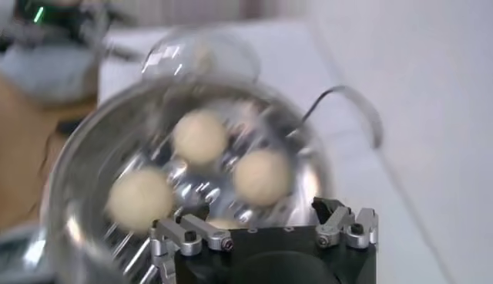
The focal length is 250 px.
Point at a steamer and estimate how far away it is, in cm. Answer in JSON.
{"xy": [78, 154], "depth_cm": 29.0}
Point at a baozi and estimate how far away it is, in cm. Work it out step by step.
Position in the image: (262, 177)
Edges: (233, 177), (290, 177)
Apparent size = 290 - 233 = 57 px
Real size ≈ 7.0 cm
Distance = focal length * real size / apparent size = 250 * 7.0 / 57 = 30.7 cm
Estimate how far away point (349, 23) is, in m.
0.586
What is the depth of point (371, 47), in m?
0.533
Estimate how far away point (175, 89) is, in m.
0.358
